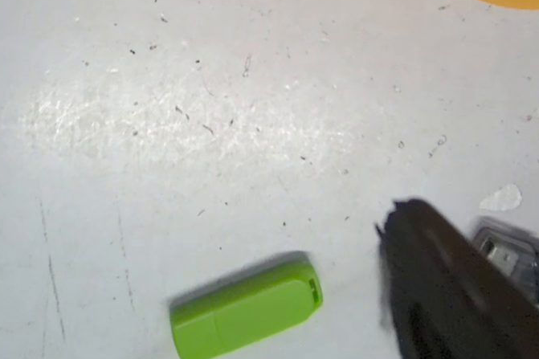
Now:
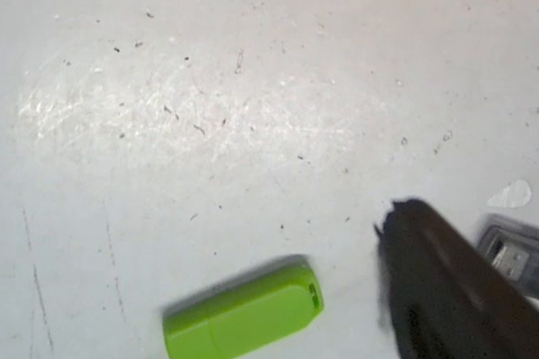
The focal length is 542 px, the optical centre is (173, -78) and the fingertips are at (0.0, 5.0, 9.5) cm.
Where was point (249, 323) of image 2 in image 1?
[251, 315]
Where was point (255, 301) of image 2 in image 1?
[258, 295]
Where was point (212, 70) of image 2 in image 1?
[221, 73]
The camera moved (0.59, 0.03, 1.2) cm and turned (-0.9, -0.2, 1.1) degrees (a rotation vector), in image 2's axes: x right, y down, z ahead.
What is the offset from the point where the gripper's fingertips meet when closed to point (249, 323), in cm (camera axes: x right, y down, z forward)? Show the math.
In image 1: (251, 315)
Lens distortion: small
Corrected for the turn = (251, 315) rotated by (0.9, 0.2, -1.1) degrees = (259, 301)
Shift in y = 301 - 323 = -22 px
Pixels from centre = 301 - (-78) = 379 px
Depth = (focal length * move down - pixels from centre * move ahead) / shift = (542 * 0.03 - 379 * 1.2) / (-22) = (16.26 - 454.8) / (-22) = -438.54 / (-22) = 19.9 cm
Right of the camera ≈ 2.8 cm
Down from the camera ≈ 13.8 cm
Offset = (right, down, depth) - fingertips = (2.8, 13.8, 19.9) - (0.0, 5.0, 9.5) = (2.8, 8.8, 10.4) cm
Between the fingers? no
